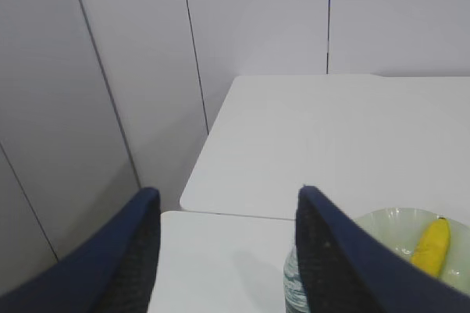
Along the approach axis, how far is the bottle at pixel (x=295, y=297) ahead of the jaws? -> About 0.236 m along the axis.
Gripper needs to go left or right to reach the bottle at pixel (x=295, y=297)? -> Easy: right.
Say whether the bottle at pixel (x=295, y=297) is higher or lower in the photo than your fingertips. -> In the photo, the bottle at pixel (x=295, y=297) appears lower than the fingertips.
